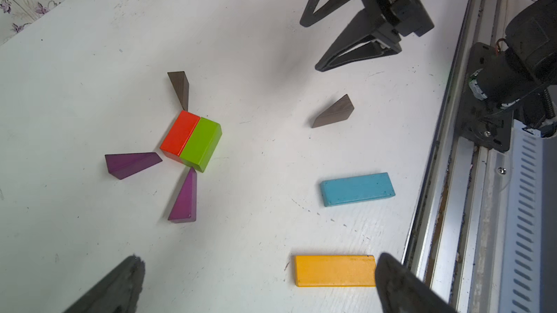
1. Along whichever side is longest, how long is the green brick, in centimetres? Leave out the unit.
6.3
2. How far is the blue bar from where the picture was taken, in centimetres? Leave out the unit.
30.2
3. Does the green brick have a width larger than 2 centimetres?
yes
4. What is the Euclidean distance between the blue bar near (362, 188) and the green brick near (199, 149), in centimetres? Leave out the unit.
21.5
